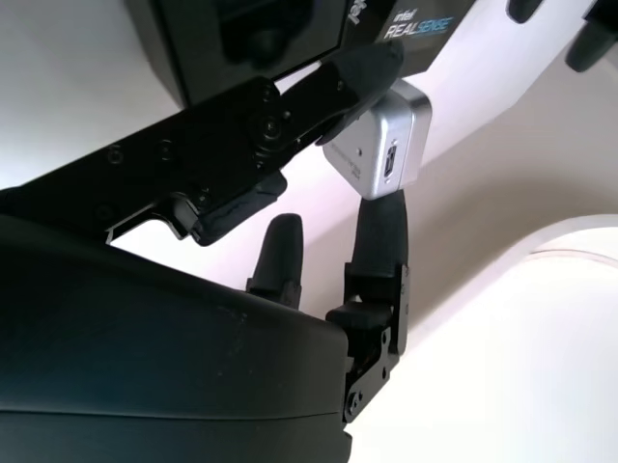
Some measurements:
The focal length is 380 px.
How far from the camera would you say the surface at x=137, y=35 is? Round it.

Estimated at 6 in.

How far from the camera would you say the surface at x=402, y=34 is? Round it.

Estimated at 9 in.

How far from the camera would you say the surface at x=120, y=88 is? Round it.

Estimated at 7 in.

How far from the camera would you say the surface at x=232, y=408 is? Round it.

Estimated at 3 in.

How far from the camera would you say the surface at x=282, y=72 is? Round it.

Estimated at 7 in.

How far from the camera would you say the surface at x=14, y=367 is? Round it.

Estimated at 2 in.

